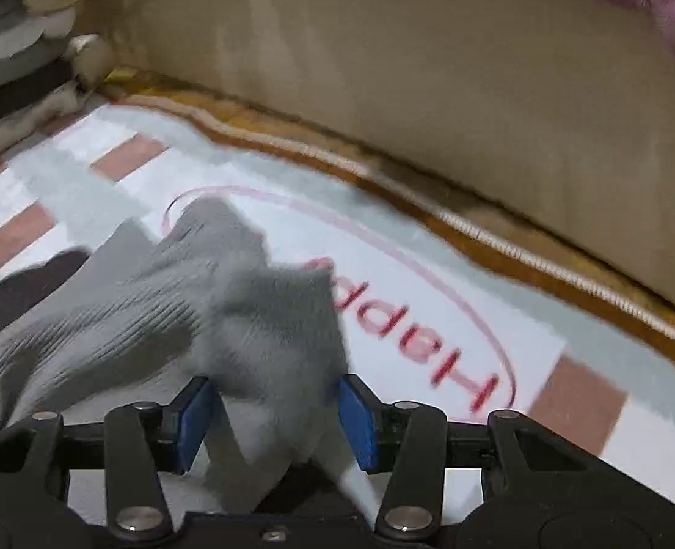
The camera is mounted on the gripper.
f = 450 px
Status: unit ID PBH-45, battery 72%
Compared with the point @ <431, 62>, is point <630, 209> closer to the camera?
=> yes
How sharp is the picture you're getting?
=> Somewhat soft and blurry
Distance between the patterned mat @ <401, 251> and the point @ <431, 62> please
In millimeters, please. Roughly is fine. Digits only.
=> 124
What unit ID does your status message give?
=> PBH-45
What's the depth of the patterned mat @ <401, 251> in this frame, in millimeters? Roughly is fine. Digits only.
=> 268
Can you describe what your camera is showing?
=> A crumpled grey ribbed cloth lies near my gripper's blue-tipped jaws, on a white, grey and reddish-brown patterned surface with red lettering, next to a plain beige surface.
